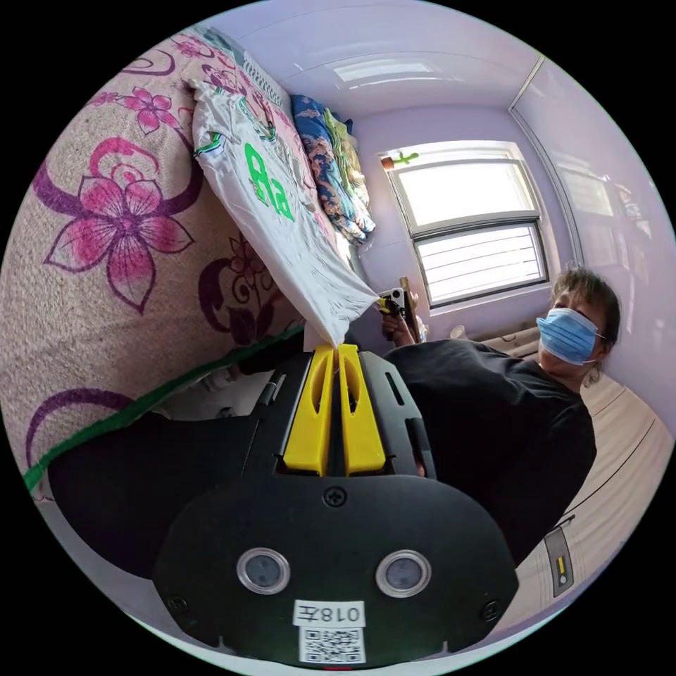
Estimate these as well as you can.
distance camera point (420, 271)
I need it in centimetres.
144.5 cm
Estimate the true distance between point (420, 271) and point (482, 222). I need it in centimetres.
78.5 cm
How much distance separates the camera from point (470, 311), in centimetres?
140.6 cm
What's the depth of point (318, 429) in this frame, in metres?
0.072 m
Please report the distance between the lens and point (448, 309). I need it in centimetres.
152.2 cm
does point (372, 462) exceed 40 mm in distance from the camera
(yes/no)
yes
